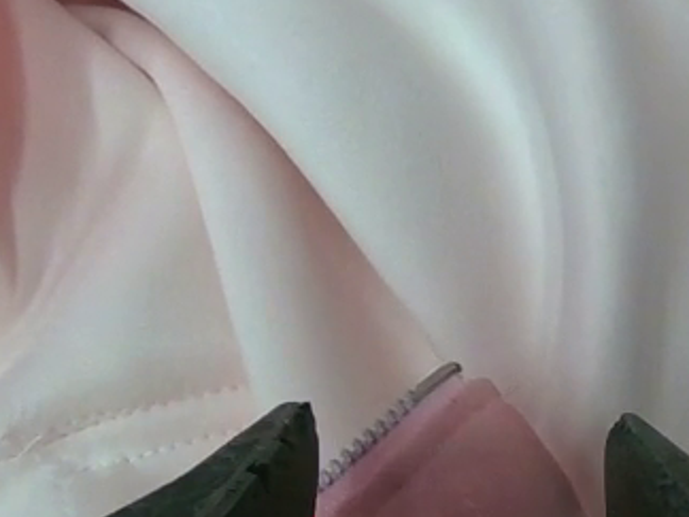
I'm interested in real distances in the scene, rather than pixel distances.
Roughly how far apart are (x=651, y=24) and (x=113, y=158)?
0.129 meters

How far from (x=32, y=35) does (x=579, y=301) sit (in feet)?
0.484

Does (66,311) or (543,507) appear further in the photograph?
(66,311)

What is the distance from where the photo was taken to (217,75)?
20.5cm

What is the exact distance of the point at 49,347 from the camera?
21.3cm

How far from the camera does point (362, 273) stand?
0.207 meters

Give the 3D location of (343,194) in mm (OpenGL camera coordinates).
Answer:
(1, 13, -198)

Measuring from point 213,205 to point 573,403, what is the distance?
91 mm

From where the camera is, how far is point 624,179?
0.183 m

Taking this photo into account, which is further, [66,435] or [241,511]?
[66,435]

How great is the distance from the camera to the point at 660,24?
0.194 metres

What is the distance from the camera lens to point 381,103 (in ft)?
0.650

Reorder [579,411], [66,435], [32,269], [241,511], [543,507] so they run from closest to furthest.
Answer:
[241,511], [543,507], [579,411], [66,435], [32,269]

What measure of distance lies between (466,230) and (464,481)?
0.067 meters

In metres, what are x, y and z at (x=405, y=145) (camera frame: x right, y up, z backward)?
(0.014, 0.024, -0.197)

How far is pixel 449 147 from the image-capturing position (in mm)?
198

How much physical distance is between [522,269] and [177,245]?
7.9cm

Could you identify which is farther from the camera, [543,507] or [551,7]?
[551,7]

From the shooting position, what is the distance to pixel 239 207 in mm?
211

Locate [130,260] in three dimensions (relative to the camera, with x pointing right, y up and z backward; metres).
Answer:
(-0.048, -0.001, -0.219)

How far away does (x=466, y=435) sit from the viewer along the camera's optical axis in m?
0.146

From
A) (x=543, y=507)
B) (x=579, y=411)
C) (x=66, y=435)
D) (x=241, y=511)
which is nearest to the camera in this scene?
(x=241, y=511)

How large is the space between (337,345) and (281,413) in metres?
0.063
